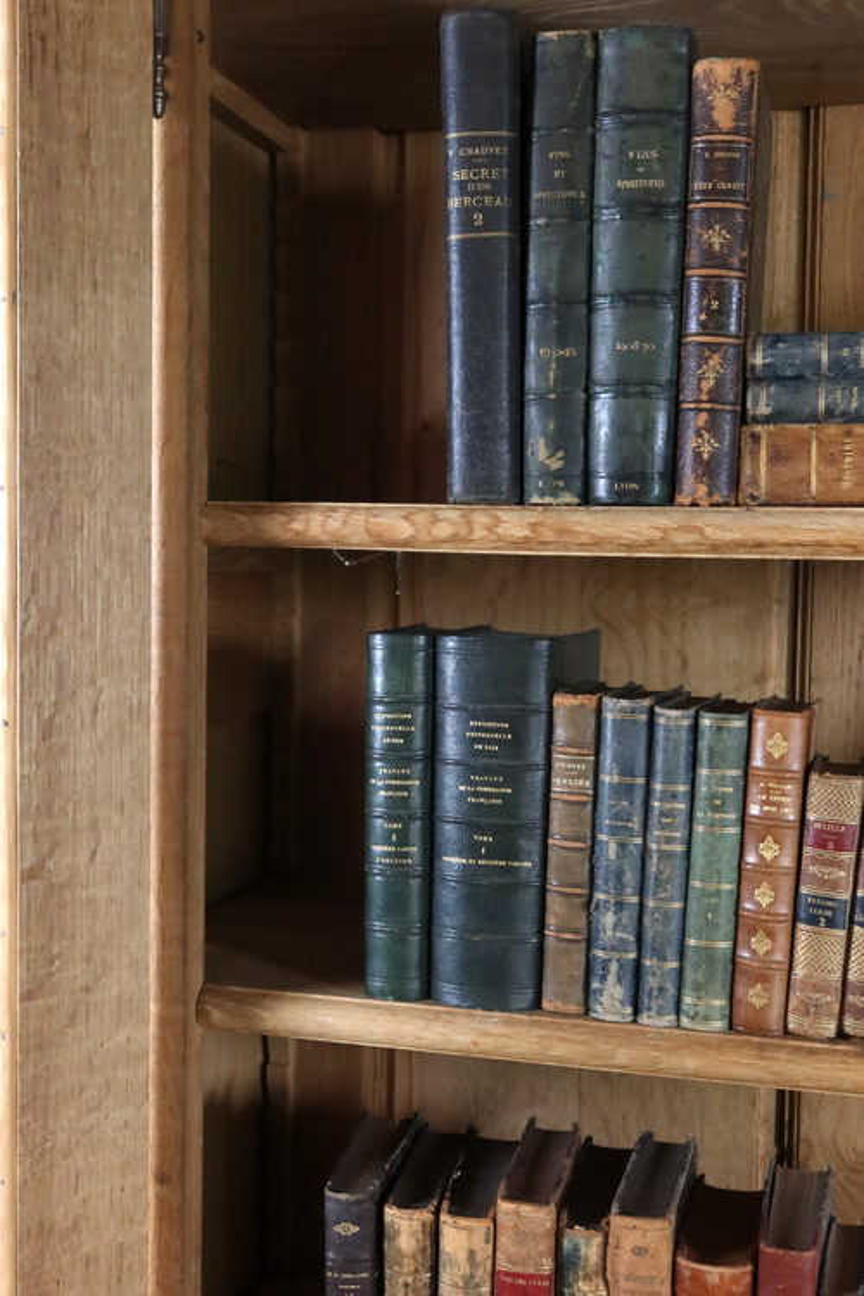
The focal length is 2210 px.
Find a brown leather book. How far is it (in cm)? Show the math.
Pixel: (771, 863)
Endpoints: (757, 1032), (781, 700)
Apparent size = sqrt((781 - 757)**2 + (1032 - 700)**2) = 333 px
Physical size ~ 20.6 cm
Distance from the camera = focal length * physical size / apparent size = 2210 * 20.6 / 333 = 136.7 cm
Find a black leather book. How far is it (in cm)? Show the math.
Pixel: (482, 254)
Endpoints: (479, 9), (486, 500)
Apparent size = sqrt((486 - 479)**2 + (500 - 9)**2) = 491 px
Physical size ~ 30.3 cm
Distance from the camera = focal length * physical size / apparent size = 2210 * 30.3 / 491 = 136.4 cm
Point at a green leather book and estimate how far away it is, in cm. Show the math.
Pixel: (557, 266)
Endpoints: (553, 501), (564, 31)
Apparent size = sqrt((564 - 553)**2 + (501 - 31)**2) = 470 px
Physical size ~ 28.9 cm
Distance from the camera = focal length * physical size / apparent size = 2210 * 28.9 / 470 = 135.9 cm
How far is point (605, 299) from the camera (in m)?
1.351
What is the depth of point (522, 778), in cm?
139.4
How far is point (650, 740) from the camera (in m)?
1.381
